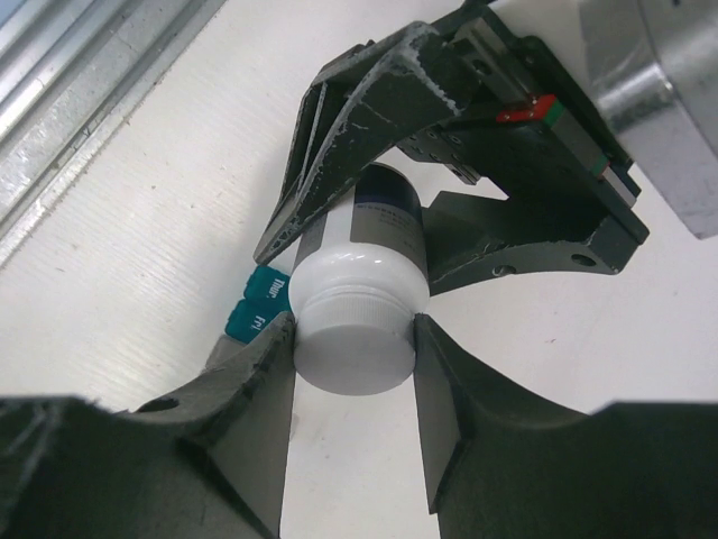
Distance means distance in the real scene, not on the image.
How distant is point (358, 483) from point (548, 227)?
0.999 ft

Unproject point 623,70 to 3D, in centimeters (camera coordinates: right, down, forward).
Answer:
(3.9, -3.0, 6.4)

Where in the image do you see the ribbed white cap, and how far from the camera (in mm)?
(353, 326), 127 mm

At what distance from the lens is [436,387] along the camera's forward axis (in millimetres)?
105

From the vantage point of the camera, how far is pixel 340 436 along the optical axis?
36.5 centimetres

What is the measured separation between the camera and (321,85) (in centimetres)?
17.2

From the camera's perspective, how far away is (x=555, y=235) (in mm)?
143

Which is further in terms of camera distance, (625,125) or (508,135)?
(508,135)

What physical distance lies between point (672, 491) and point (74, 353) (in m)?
0.351

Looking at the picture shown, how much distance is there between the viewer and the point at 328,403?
0.360 metres

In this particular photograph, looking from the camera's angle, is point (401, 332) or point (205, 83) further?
point (205, 83)

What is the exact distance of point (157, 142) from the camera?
0.311 meters

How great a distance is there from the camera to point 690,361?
1.624 feet

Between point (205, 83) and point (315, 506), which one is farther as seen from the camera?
point (315, 506)

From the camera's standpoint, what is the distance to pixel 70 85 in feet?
0.970

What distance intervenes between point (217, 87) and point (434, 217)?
21.6 centimetres

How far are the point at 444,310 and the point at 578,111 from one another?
284mm

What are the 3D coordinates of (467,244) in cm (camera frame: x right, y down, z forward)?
(4.2, -1.1, 17.3)
